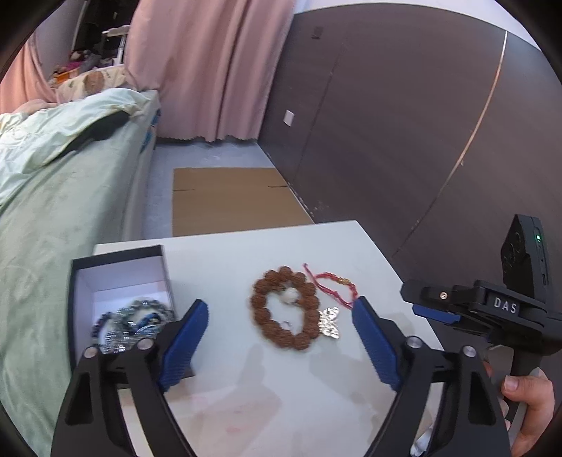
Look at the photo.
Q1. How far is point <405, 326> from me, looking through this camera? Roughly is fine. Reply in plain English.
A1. Close to 261 mm.

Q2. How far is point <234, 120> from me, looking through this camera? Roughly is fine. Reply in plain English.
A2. Close to 1420 mm.

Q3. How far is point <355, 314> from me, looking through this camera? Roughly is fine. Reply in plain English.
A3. Close to 103 mm.

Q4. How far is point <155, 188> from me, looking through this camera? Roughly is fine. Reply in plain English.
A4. Close to 1009 mm.

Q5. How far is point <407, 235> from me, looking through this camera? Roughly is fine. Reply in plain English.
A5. Close to 648 mm.

